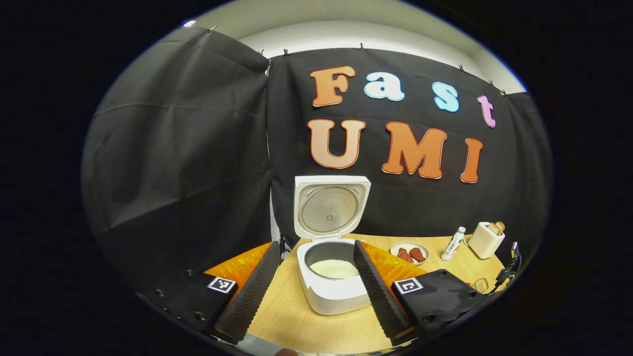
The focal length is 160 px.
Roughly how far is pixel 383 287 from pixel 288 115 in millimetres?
907

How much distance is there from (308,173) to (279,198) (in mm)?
291

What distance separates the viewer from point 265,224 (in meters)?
0.99

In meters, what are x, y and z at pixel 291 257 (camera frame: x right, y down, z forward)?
(-0.110, 0.365, 0.571)

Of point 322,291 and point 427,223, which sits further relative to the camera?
point 427,223

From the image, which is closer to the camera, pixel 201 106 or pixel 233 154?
pixel 201 106

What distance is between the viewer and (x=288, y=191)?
952 mm

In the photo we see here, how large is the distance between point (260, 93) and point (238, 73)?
8.22 inches

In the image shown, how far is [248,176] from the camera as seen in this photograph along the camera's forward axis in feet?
2.54

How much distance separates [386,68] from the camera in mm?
604

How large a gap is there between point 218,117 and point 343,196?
619mm

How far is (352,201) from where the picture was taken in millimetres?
421

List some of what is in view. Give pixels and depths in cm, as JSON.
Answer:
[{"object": "open rice cooker", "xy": [329, 291], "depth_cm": 24.2}]

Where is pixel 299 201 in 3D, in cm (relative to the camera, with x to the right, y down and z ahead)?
(-4.1, 5.8, 36.1)

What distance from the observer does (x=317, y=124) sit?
773mm

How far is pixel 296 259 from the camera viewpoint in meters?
0.56

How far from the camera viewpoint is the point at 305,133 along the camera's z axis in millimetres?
820

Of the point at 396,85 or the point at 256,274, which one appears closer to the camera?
the point at 256,274
